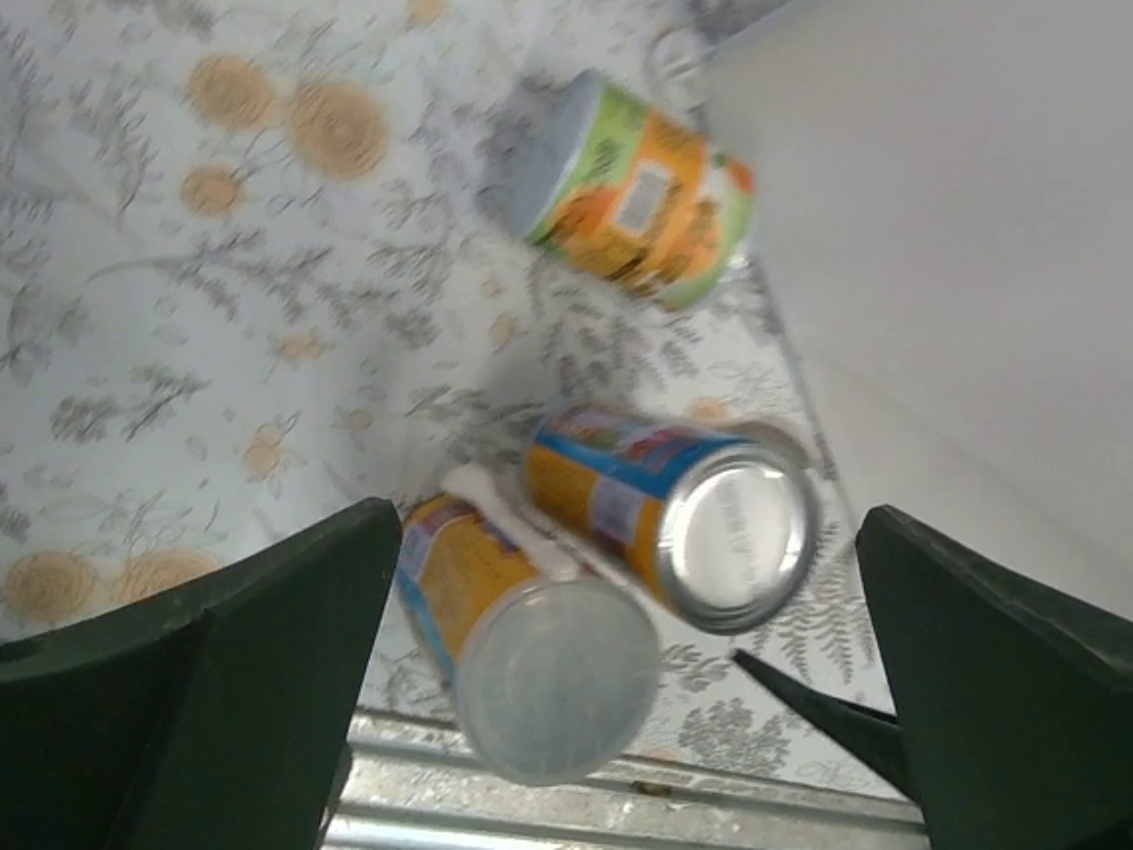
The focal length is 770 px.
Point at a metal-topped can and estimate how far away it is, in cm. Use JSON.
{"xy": [706, 512], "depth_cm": 24.7}
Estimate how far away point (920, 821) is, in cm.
52.1
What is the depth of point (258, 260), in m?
0.307
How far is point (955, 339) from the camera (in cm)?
31.2
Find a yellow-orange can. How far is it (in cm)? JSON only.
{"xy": [547, 660], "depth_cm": 22.7}
